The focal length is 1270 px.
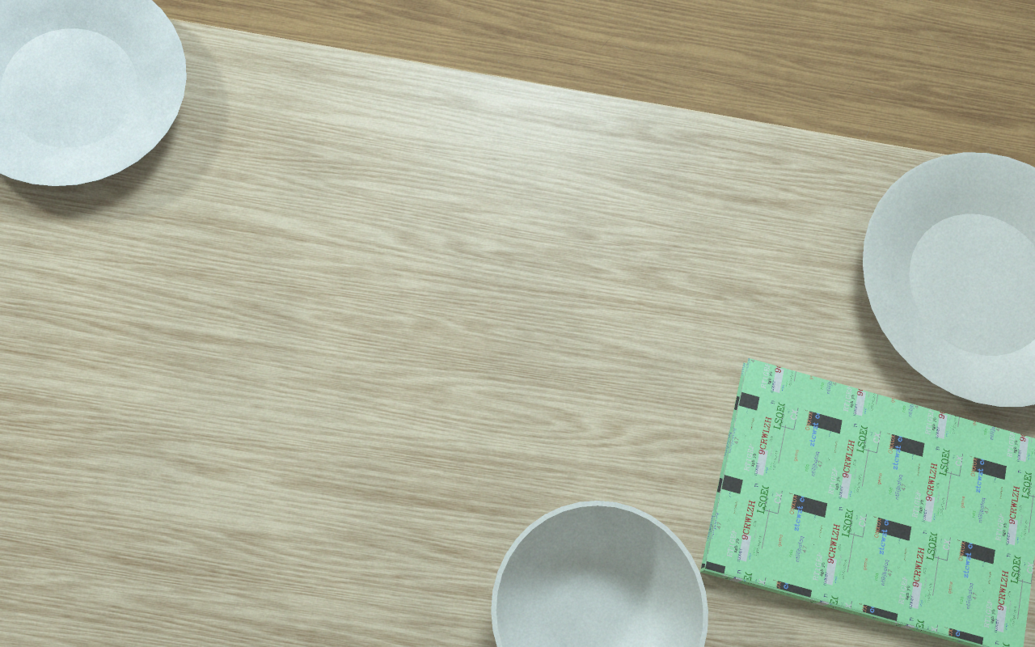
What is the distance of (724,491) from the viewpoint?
31.69 inches

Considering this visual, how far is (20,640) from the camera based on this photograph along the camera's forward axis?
29.31 inches

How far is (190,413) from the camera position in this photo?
31.25 inches

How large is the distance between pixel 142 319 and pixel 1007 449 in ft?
1.854

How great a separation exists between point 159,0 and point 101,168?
32.99 inches

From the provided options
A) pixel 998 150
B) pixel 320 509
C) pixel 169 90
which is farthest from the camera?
pixel 998 150

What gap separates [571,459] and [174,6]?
1.011m

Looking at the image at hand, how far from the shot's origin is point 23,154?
0.819 meters

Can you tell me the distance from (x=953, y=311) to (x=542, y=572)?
335 millimetres

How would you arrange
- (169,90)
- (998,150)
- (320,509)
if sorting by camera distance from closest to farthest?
(320,509), (169,90), (998,150)

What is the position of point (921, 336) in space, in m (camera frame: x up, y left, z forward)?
(-0.009, -0.270, 0.853)

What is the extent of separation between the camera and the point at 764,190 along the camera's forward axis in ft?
2.896

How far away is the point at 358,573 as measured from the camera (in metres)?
0.777

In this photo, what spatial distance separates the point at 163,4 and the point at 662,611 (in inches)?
43.78

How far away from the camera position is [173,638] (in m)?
0.754

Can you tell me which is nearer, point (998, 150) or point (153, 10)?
point (153, 10)

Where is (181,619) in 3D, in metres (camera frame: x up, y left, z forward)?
(-0.176, 0.200, 0.758)

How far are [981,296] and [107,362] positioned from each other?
1.904 ft

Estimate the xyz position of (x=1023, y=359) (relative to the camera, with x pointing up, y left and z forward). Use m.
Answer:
(-0.024, -0.341, 0.860)

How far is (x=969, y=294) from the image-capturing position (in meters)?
0.873

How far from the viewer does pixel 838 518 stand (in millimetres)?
808

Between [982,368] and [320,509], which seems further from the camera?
[982,368]
